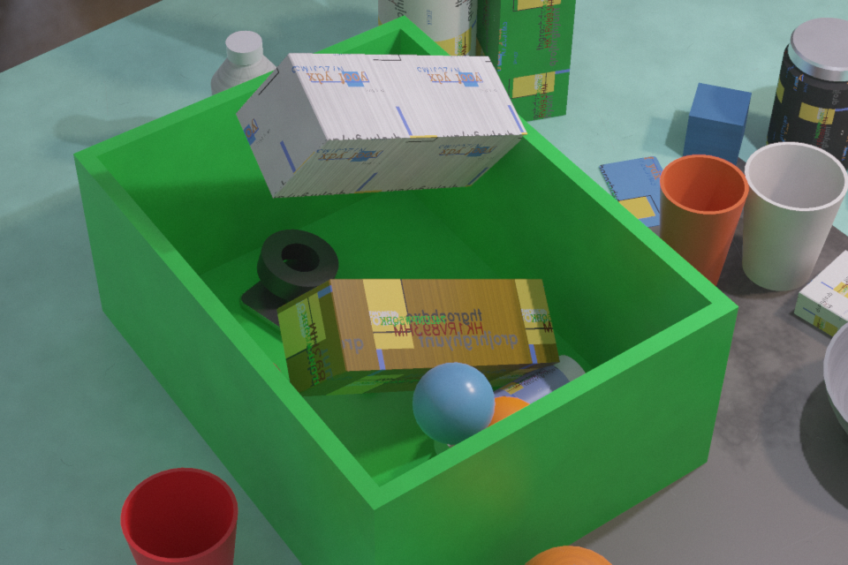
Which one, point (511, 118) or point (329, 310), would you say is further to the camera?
point (511, 118)

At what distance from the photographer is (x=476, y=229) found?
4.616 feet

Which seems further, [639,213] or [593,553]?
[639,213]

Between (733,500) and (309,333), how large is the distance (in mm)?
341

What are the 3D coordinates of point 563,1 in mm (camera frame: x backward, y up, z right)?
(-1464, 243, 120)

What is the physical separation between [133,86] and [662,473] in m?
0.650

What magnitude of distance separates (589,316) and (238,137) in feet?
1.014

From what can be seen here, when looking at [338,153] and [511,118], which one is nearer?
[338,153]

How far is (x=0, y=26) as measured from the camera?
290.3cm

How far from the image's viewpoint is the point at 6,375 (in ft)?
4.373

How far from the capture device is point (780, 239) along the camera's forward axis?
1.353 m

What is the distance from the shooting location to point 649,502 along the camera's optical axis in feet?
4.100

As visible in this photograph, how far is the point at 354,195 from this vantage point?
1464 mm

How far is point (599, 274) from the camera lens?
1.268 metres

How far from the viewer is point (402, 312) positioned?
119.2 centimetres

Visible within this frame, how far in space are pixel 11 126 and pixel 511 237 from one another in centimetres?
49.3

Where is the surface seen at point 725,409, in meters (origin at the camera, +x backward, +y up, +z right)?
(-1.313, -0.098, 0.234)
